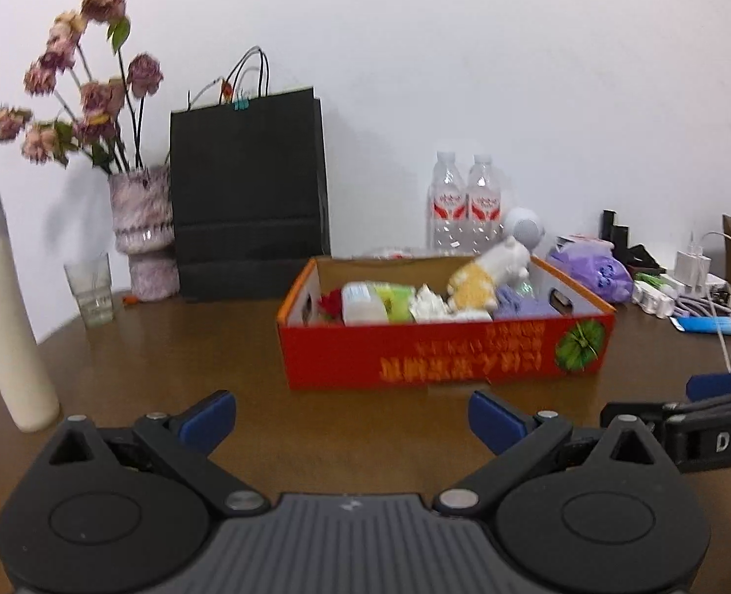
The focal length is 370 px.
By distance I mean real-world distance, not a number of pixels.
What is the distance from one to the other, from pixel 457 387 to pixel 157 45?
31.75 inches

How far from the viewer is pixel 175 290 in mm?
606

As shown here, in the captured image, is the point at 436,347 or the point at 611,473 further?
the point at 436,347

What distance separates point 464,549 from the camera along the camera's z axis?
4.6 centimetres

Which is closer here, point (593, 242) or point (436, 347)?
point (436, 347)

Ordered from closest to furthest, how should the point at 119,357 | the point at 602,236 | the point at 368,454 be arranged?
the point at 368,454 < the point at 119,357 < the point at 602,236

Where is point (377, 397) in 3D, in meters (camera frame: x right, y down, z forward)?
(0.011, 0.091, 0.323)

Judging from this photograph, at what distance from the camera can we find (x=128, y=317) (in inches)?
20.33

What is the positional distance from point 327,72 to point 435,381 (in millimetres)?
552

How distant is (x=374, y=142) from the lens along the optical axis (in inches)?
24.24

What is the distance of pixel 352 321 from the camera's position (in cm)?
35.5

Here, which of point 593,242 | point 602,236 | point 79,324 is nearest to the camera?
point 79,324

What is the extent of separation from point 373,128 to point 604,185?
0.50 metres

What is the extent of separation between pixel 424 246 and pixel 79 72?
0.87m

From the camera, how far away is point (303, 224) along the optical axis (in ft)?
1.78

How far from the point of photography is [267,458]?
0.25m

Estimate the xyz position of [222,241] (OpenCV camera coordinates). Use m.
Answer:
(-0.230, -0.090, 0.554)

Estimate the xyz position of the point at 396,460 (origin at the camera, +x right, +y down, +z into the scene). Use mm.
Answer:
(23, 119, 248)

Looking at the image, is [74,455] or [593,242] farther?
[593,242]

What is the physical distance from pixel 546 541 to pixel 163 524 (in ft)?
0.21

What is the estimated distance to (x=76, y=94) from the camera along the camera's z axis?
535 mm

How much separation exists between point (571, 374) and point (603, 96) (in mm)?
628

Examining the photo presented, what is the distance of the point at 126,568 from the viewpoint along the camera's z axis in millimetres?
34
